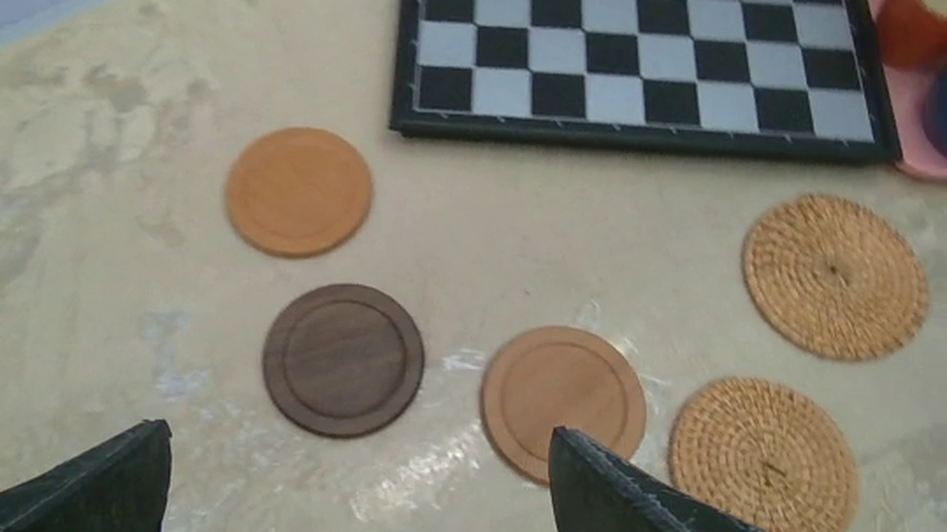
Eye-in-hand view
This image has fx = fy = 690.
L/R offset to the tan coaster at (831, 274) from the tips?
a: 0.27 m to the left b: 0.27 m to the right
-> b: 0.27 m to the right
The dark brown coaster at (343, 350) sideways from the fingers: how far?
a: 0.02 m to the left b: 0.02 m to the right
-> a: 0.02 m to the left
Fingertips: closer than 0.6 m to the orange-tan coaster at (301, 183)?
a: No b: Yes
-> b: Yes
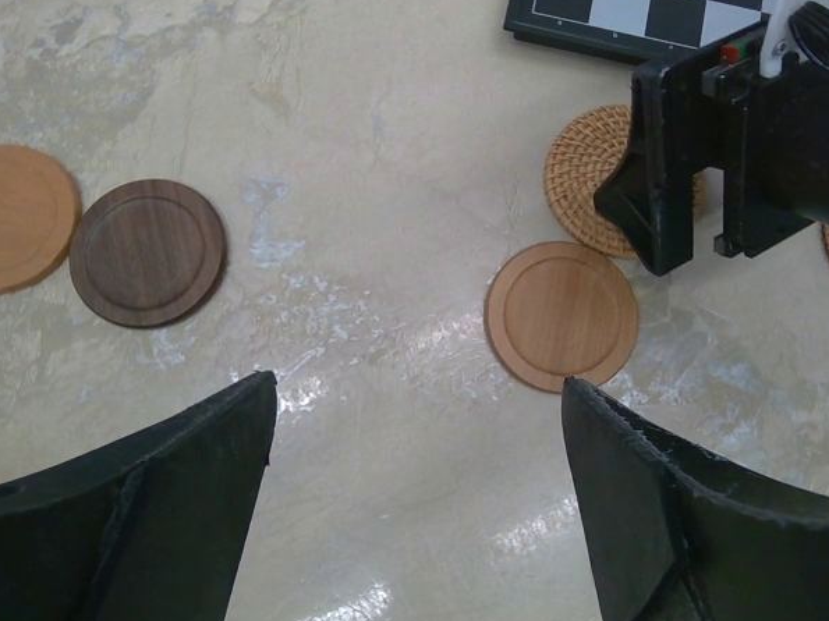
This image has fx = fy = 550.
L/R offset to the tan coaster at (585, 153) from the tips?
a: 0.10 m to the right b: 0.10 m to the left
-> a: 0.10 m to the right
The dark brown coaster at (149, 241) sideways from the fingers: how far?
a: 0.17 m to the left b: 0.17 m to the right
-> a: 0.17 m to the left
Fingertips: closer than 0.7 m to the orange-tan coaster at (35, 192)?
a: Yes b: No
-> a: Yes
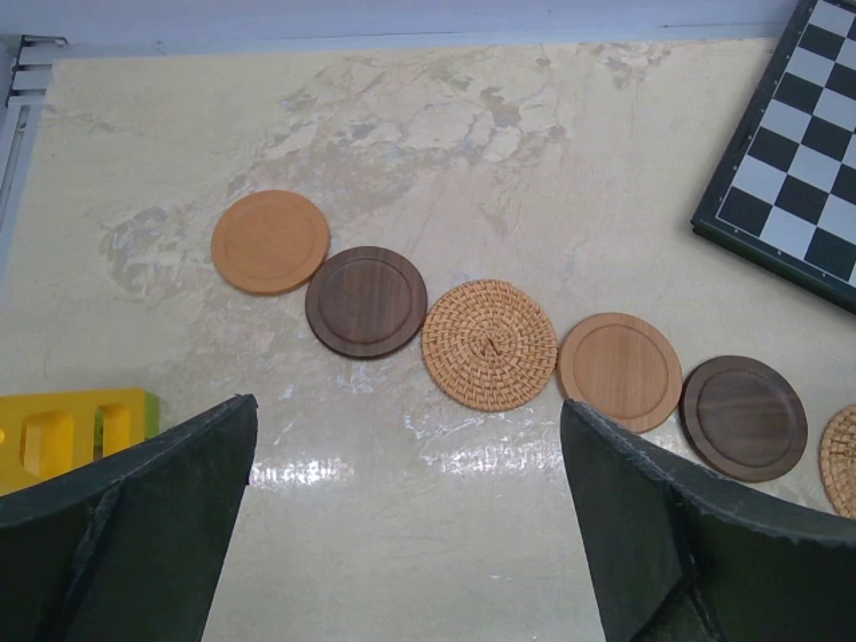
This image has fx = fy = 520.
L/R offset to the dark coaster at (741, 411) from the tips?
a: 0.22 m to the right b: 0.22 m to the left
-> a: 0.22 m to the right
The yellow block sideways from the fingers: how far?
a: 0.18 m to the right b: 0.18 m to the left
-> b: 0.18 m to the left
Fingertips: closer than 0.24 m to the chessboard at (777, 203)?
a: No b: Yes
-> a: No
